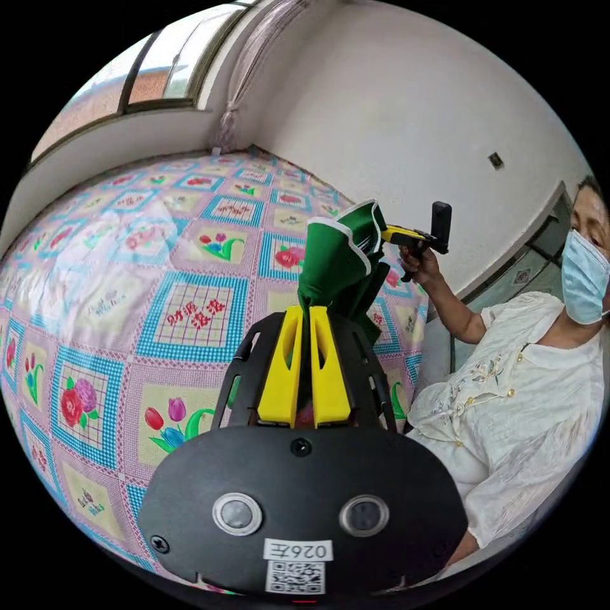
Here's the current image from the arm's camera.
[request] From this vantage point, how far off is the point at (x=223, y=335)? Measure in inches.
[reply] 19.1 inches
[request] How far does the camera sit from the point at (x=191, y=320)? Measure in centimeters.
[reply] 46.6 centimeters
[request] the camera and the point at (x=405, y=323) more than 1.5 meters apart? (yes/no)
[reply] No
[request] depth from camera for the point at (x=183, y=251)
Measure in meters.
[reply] 0.567 meters
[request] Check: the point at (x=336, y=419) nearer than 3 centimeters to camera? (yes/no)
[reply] No
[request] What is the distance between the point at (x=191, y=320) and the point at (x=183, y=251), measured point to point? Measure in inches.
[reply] 11.9 inches
